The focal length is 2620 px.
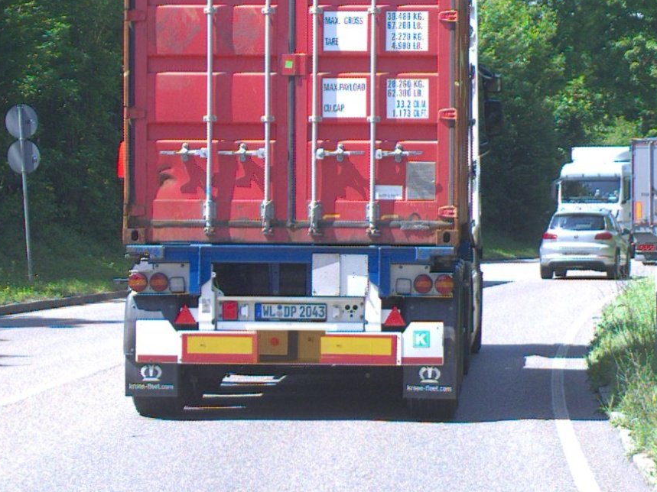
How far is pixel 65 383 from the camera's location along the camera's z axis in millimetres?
20310

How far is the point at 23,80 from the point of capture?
186ft

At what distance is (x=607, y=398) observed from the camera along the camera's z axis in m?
19.3

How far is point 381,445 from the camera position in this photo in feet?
50.8

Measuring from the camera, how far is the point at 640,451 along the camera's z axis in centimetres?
1532

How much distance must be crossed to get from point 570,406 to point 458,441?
274 centimetres

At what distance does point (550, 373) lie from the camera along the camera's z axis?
21558 millimetres

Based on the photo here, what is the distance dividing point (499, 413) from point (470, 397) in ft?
2.01

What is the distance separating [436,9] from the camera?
714 inches

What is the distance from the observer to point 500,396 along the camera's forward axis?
19198 millimetres

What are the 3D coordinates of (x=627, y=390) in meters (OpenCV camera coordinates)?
(2.20, 1.06, 19.29)

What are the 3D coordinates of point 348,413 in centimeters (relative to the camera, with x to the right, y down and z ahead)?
(13, 114, 1783)

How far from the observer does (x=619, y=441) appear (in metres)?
15.9

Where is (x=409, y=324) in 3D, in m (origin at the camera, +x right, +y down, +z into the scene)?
(0.56, 0.54, 18.16)

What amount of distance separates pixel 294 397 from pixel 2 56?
3363 cm
